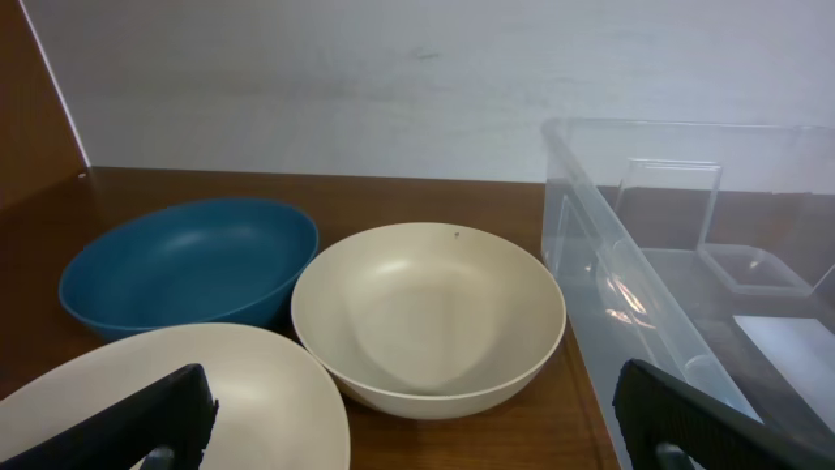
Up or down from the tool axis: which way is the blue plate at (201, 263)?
down
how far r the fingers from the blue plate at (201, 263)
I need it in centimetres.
39.7 cm
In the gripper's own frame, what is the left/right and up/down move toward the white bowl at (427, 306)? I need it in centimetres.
right: 0.7 cm, then down: 14.7 cm
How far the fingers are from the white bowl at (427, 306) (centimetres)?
27.9 cm
